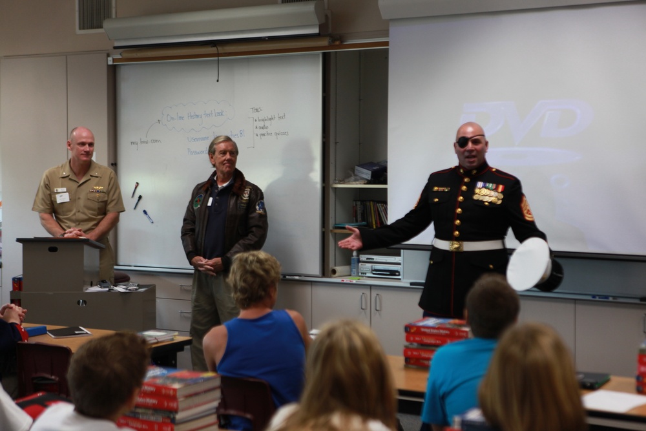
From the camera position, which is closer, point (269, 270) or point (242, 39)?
point (269, 270)

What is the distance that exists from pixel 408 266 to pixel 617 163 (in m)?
1.60

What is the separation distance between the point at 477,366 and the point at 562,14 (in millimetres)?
3289

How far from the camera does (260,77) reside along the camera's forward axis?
5805 millimetres

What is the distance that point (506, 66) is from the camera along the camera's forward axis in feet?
16.0

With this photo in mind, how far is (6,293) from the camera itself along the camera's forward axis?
261 inches

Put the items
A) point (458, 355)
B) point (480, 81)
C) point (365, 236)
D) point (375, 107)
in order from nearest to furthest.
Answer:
point (458, 355), point (365, 236), point (480, 81), point (375, 107)

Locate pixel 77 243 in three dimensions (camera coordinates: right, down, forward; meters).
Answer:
(-1.60, 0.18, 4.73)

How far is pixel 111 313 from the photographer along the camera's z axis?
4809 millimetres

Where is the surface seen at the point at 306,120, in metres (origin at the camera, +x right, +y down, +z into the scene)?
(-0.13, -0.74, 5.62)

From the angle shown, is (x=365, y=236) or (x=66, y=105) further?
(x=66, y=105)

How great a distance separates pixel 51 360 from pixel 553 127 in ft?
11.0

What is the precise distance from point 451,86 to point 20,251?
13.5 ft

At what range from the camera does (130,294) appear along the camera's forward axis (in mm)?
4887

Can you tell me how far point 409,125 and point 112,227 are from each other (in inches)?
93.5

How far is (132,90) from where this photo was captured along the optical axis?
6289 millimetres

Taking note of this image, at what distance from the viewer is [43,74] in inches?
255

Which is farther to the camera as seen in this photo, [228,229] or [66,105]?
[66,105]

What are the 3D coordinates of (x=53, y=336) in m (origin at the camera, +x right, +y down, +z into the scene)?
(-1.36, 0.61, 3.65)

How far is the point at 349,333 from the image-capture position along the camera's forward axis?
61.0 inches

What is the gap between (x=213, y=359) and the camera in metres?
2.73

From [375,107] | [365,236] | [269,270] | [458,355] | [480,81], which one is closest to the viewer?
[458,355]

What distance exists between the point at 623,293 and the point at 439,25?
2171 millimetres
